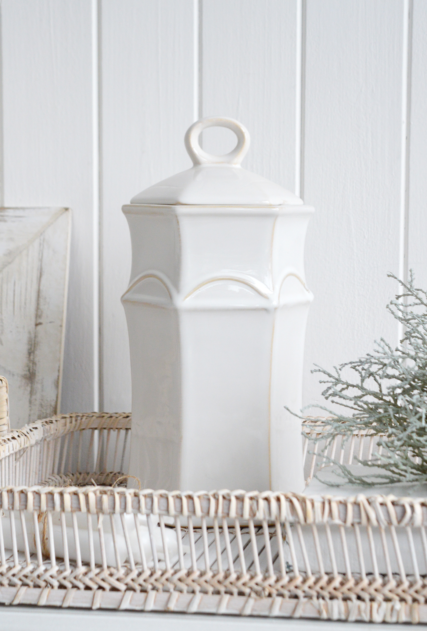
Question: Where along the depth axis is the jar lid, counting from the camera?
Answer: 68.8 centimetres.

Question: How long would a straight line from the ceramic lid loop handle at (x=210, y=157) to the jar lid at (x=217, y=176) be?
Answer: 2.8 centimetres.

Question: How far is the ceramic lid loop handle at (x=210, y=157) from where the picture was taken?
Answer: 71.0 centimetres.

